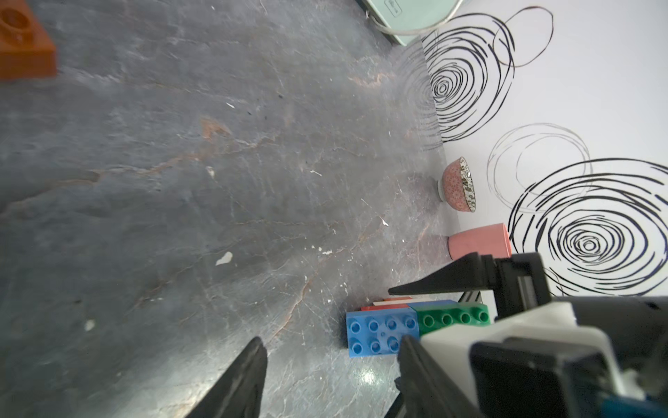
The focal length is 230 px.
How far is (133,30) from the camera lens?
134 millimetres

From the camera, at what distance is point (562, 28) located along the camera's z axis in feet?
1.72

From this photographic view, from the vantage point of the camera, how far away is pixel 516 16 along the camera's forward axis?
22.51 inches

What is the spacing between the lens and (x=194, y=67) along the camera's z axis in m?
0.16

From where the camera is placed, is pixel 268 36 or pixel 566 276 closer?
pixel 268 36

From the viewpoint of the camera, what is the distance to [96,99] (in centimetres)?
11.7

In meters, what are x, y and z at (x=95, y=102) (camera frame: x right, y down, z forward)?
(-0.118, -0.051, 0.117)

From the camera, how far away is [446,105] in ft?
2.24

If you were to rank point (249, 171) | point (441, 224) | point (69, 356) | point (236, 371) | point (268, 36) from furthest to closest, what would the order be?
point (441, 224), point (268, 36), point (249, 171), point (69, 356), point (236, 371)

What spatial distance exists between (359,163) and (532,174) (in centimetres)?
53.5

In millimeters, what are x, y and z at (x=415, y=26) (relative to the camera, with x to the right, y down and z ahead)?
(147, -301, 405)

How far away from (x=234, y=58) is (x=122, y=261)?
0.505ft

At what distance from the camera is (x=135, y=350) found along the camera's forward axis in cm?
11.2

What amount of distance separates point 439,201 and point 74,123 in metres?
0.56

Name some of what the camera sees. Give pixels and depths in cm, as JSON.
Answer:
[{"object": "green brick", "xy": [451, 316], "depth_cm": 19.6}, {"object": "blue brick", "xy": [379, 334], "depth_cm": 20.4}]

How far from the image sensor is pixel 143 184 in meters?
0.13

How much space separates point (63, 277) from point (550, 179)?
0.78 m

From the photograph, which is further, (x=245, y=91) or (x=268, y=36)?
(x=268, y=36)
